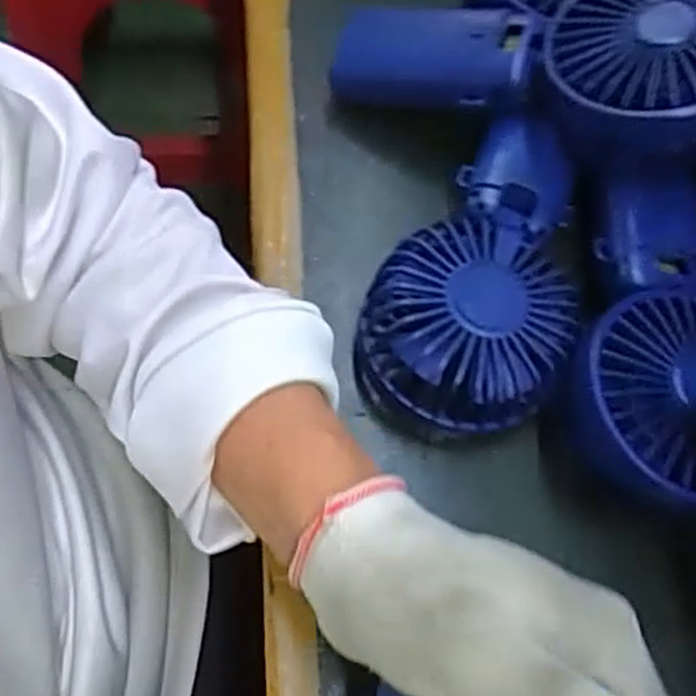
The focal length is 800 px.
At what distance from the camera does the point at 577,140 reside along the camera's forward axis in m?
0.371

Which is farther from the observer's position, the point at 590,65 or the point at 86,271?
the point at 590,65

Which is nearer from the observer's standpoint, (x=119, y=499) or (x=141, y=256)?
(x=141, y=256)

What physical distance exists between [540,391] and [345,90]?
6.82 inches

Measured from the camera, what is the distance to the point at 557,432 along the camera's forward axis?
33.7cm

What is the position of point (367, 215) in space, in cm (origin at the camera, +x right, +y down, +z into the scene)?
(0.8, -6.1, 39.4)

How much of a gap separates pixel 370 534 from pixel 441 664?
1.99 inches

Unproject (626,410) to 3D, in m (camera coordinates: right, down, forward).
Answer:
(0.101, 0.024, 0.304)

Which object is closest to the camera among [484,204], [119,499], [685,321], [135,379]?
[135,379]

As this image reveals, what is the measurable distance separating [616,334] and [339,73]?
181mm

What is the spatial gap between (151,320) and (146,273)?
1.9 centimetres

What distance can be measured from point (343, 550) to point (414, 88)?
0.765 ft

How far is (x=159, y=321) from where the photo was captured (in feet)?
0.968

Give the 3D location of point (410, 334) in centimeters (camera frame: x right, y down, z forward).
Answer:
(2.4, -0.4, 32.1)

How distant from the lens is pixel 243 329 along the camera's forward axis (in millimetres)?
286

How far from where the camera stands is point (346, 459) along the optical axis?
26.2 cm

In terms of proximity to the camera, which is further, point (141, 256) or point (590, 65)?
point (590, 65)

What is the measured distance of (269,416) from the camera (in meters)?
0.271

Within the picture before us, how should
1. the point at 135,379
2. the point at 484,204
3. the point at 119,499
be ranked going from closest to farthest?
1. the point at 135,379
2. the point at 484,204
3. the point at 119,499

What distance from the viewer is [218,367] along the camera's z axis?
279 millimetres

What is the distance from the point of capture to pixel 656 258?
0.355 metres

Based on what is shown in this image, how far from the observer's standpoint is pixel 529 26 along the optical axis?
14.61 inches

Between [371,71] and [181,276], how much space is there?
15.2cm
